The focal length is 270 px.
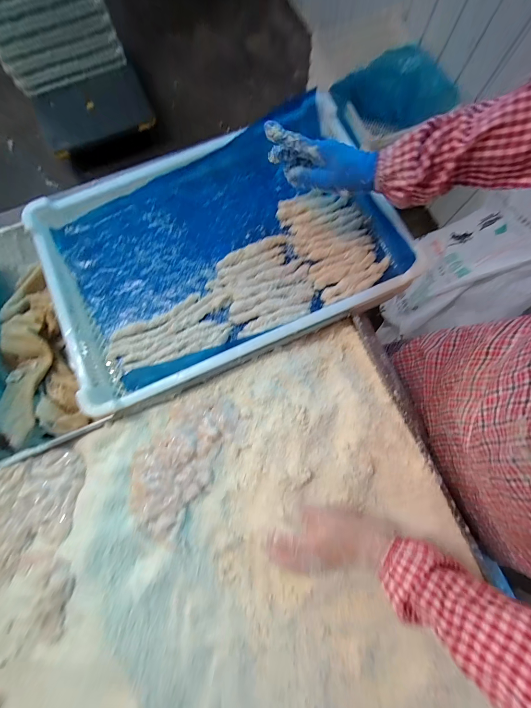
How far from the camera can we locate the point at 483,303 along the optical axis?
3.196 feet

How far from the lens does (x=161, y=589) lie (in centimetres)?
37.1

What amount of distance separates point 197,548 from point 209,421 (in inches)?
7.19

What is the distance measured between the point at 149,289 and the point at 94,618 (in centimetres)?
45.9

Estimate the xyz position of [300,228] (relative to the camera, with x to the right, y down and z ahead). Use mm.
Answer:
(61, -221, 480)

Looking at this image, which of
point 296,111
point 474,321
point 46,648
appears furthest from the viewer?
point 474,321

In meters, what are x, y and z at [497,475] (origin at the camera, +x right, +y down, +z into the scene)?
(0.238, 0.125, 0.280)

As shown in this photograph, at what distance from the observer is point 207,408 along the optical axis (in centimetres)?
42.3

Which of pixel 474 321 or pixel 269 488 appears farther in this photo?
pixel 474 321

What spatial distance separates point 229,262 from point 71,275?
0.865ft

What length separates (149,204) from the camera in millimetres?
492

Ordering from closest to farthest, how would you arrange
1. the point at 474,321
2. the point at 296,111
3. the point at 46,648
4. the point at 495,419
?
the point at 495,419 → the point at 46,648 → the point at 296,111 → the point at 474,321

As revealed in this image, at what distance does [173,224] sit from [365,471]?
0.514 meters

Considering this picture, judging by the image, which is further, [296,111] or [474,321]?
[474,321]

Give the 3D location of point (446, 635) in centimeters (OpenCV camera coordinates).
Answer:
(17.5, 27.3, 26.4)

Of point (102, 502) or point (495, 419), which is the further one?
point (102, 502)

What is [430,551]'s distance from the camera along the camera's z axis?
1.013 ft

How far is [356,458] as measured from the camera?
1.311 feet

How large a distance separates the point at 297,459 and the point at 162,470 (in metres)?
0.197

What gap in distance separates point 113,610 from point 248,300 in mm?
459

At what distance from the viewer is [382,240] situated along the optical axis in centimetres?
47.7

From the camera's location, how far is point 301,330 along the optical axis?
0.422m

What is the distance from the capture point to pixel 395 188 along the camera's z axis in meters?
0.355
